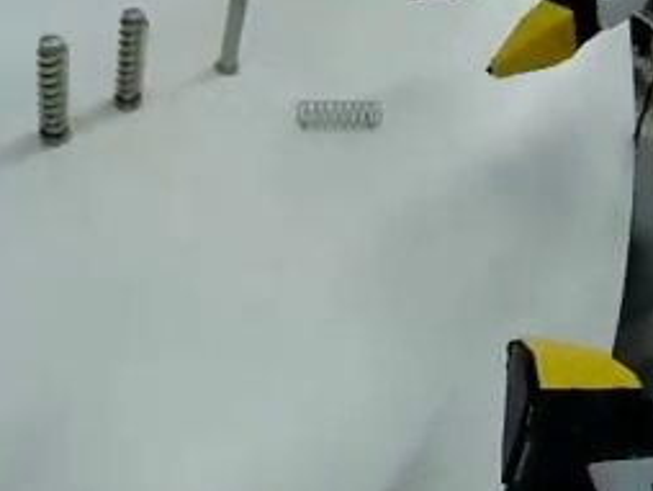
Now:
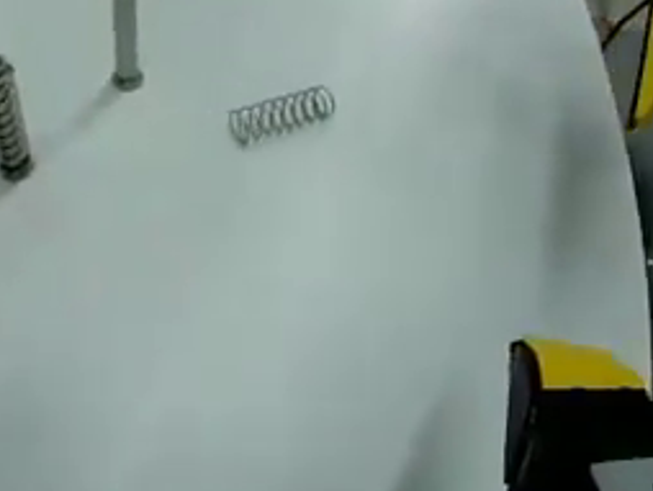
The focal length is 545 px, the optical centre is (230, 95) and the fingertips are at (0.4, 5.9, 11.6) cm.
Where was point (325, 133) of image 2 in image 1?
[372, 138]
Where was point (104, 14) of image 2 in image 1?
[220, 12]
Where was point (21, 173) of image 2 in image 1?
[132, 106]
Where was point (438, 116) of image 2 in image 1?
[467, 144]
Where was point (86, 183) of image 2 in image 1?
[178, 130]
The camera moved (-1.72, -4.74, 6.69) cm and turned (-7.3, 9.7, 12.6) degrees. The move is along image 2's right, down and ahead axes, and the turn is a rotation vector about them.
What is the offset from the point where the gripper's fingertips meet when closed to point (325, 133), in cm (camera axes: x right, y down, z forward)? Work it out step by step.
In image 1: (372, 138)
Lens distortion: small
Corrected for the turn = (372, 138) rotated by (7.3, -9.7, -12.6) degrees = (276, 47)
Disparity in y = 47 − 133 = -86 px
Pixels from centre = 47 − 95 = -48 px
Depth = (focal length × move down − pixels from centre × move ahead) ÷ disparity = (545 × (-4.74) − (-48) × 6.69) ÷ (-86) = (-2583.3 − (-321.12)) ÷ (-86) = -2262.18 ÷ (-86) = 26.3 cm
Right of the camera = (x − centre x) × depth ÷ focal length = (325 − 230) × 26.3 ÷ 545 = 4.6 cm
Down from the camera = (y − centre y) × depth ÷ focal length = (133 − 95) × 26.3 ÷ 545 = 1.8 cm
From the fingertips = (right, down, depth) − fingertips = (4.6, 1.8, 26.3) − (0.4, 5.9, 11.6) = (4.2, -4.1, 14.7) cm
Between the fingers? no
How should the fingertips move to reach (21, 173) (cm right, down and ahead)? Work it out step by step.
In image 1: (132, 106)
Lens distortion: significant, but it mostly cancels in the depth
Corrected for the turn = (132, 106) rotated by (7.3, -9.7, -12.6) degrees = (30, 68)
Disparity in y = 68 − 173 = -105 px
Pixels from centre = 68 − 95 = -27 px
Depth = (focal length × move down − pixels from centre × move ahead) ÷ disparity = (545 × (-4.74) − (-27) × 6.69) ÷ (-105) = (-2583.3 − (-180.63)) ÷ (-105) = -2402.67 ÷ (-105) = 22.9 cm
Right of the camera ≈ -9.3 cm
Down from the camera ≈ 3.5 cm
From the fingertips = (right, down, depth) − fingertips = (-9.3, 3.5, 22.9) − (0.4, 5.9, 11.6) = (-9.7, -2.4, 11.3) cm
Between the fingers? no
